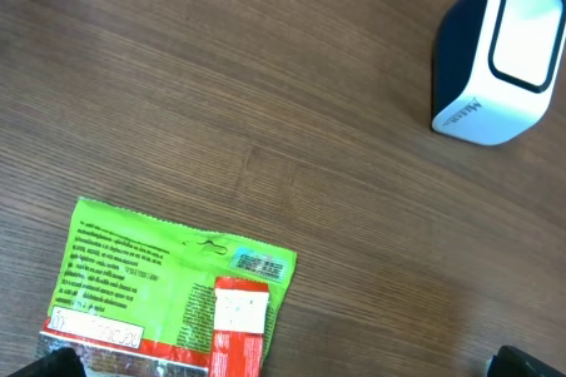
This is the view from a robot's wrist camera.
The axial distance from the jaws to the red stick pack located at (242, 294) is 13.2 cm.
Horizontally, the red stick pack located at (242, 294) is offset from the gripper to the left.
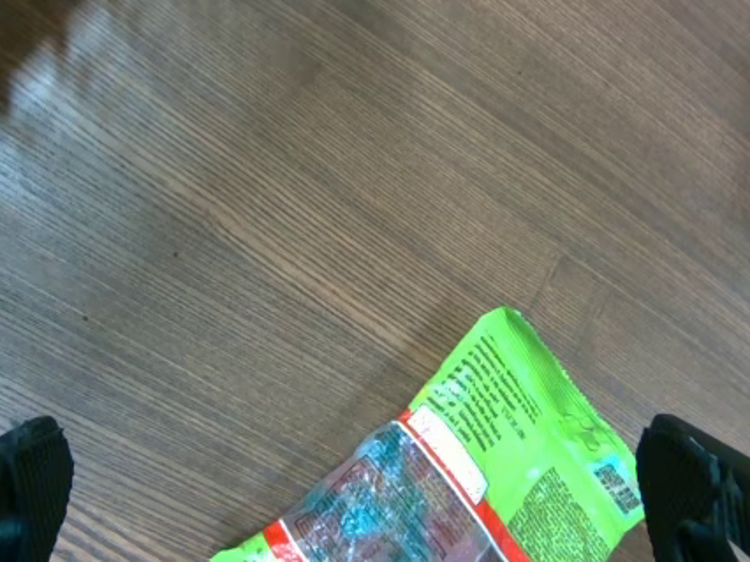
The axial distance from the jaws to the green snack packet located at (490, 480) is 11.4 cm.
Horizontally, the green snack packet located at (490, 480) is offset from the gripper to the right.
